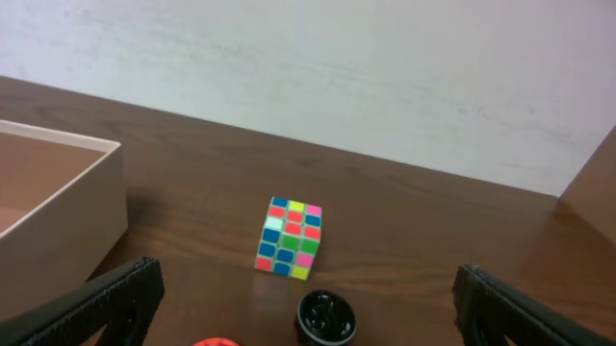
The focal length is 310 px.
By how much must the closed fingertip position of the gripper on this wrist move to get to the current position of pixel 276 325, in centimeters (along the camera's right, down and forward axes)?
(-2.4, 10.0, 17.7)

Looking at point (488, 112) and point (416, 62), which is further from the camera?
point (488, 112)

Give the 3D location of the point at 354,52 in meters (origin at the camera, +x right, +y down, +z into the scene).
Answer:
(0.085, -0.204, 0.534)

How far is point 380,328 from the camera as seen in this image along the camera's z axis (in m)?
0.29

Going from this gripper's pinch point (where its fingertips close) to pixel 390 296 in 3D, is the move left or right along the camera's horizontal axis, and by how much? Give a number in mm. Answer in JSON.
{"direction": "right", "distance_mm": 89}

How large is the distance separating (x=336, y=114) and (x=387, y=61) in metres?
0.13

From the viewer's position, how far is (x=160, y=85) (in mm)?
583

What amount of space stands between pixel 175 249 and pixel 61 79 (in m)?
0.50

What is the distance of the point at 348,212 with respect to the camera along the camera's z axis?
1.450ft

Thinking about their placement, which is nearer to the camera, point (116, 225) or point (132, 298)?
point (132, 298)

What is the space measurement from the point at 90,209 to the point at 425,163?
0.57 meters

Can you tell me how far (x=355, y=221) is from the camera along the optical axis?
1.408ft

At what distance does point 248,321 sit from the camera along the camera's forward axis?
26.9 cm

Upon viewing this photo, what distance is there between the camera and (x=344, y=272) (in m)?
0.34

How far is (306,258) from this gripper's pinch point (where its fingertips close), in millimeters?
215

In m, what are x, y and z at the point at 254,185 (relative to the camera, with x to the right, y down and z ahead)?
(-0.073, 0.021, 0.453)

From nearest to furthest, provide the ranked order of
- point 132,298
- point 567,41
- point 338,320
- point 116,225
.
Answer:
point 132,298, point 338,320, point 116,225, point 567,41

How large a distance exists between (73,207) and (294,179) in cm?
30.6

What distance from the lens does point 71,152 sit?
0.917ft

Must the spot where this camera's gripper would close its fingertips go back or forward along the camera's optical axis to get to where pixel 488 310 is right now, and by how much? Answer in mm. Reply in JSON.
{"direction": "back", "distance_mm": 17}

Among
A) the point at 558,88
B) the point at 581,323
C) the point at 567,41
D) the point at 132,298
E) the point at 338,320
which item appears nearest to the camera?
the point at 132,298

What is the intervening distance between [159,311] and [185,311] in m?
0.02

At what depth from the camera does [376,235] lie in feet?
1.35

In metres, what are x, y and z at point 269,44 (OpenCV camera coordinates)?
(-0.062, -0.219, 0.536)

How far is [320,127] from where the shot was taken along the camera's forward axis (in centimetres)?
60.5

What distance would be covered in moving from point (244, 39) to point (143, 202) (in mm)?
322

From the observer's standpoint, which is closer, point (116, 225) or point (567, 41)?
point (116, 225)
